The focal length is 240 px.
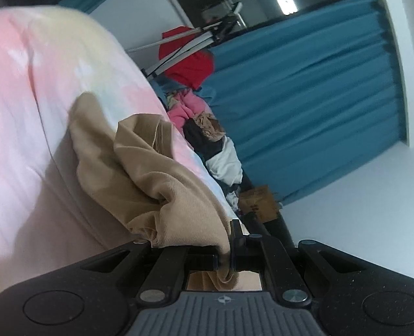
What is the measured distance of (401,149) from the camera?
1922 millimetres

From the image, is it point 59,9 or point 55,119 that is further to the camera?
point 59,9

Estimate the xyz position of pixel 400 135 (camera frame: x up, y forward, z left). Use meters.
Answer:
(0.340, 1.950, -2.022)

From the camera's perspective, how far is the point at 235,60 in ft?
5.101

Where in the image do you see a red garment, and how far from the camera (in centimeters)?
[189, 64], 129.5 centimeters

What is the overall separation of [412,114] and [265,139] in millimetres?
1592

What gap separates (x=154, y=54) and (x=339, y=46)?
139.5 cm

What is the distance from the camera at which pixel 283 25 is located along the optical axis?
4.656 ft

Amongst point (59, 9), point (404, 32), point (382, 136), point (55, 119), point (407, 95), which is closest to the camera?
point (55, 119)

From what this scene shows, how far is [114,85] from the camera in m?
0.502

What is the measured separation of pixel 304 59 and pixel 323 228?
1.397m

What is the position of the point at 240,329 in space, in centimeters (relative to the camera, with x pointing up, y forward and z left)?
(-3.9, 4.9, -0.7)

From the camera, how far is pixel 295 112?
71.57 inches

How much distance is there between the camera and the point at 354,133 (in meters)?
1.917

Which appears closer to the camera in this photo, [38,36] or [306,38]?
[38,36]

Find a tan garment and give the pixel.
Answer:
[144,175]

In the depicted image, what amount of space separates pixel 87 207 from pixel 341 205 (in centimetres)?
215.8

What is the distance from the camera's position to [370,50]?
4.966 ft

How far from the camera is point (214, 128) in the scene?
4.950 feet
